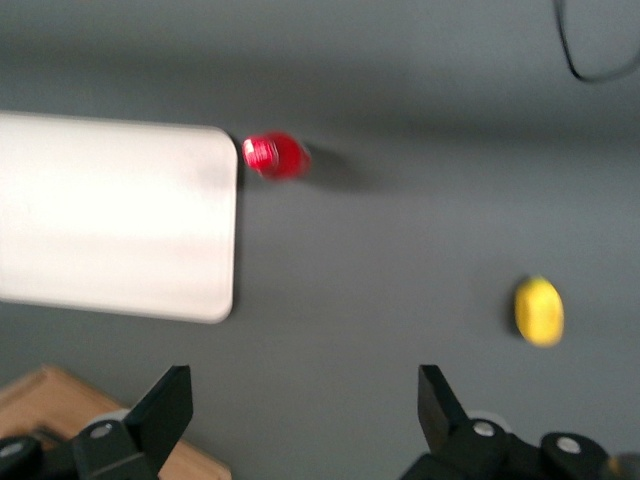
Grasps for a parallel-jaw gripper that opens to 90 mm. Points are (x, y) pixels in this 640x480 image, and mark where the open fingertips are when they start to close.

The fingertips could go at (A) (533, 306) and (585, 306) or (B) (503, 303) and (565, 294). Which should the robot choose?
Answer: B

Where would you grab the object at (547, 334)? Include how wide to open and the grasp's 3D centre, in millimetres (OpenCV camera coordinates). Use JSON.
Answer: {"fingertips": [[504, 313], [565, 304]], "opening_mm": 83, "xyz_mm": [288, 93, 523]}

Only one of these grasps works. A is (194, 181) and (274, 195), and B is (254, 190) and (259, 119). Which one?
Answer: B

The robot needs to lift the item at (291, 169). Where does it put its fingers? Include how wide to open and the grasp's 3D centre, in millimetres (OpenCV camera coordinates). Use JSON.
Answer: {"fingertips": [[262, 119], [287, 191]], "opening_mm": 72, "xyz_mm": [-48, -82, 372]}

